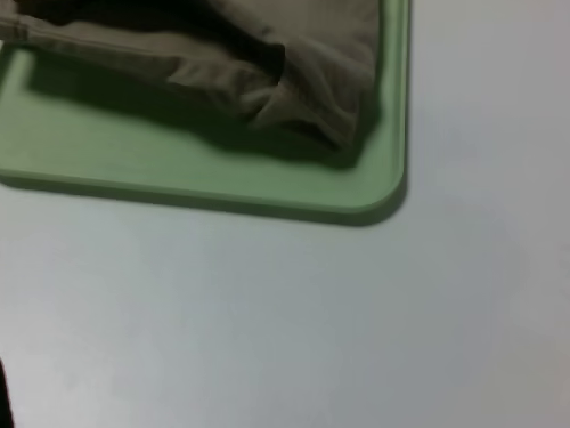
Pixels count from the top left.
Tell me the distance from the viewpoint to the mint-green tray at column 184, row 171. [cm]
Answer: Maybe 39.9 centimeters.
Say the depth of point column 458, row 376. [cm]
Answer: It's about 34.8 centimeters away.
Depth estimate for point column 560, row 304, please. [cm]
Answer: About 36.3 centimeters from the camera.
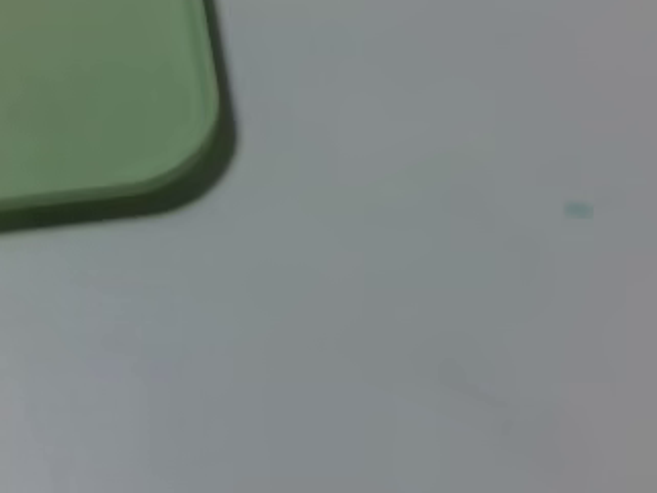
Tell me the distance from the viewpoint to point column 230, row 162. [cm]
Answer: Maybe 39.6 centimeters.
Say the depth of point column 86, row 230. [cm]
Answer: It's about 38.0 centimeters away.
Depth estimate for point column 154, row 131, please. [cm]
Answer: About 39.4 centimeters from the camera.
